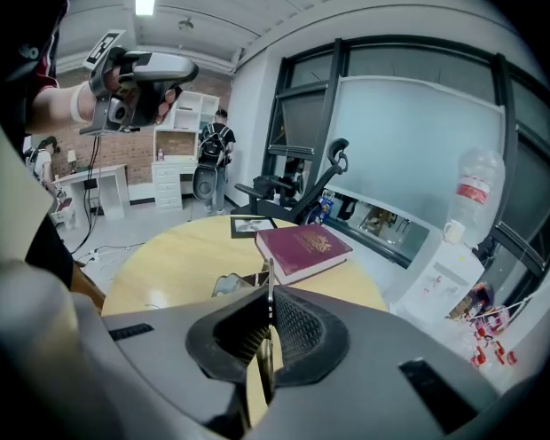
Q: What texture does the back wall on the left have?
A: It has a reddish-brown brick texture.
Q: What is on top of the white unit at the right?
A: a large clear water bottle
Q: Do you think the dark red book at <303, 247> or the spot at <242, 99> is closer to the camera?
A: the dark red book at <303, 247>
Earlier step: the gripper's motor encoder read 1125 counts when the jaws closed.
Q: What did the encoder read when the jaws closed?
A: 1125 counts
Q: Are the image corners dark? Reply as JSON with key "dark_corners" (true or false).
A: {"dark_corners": true}
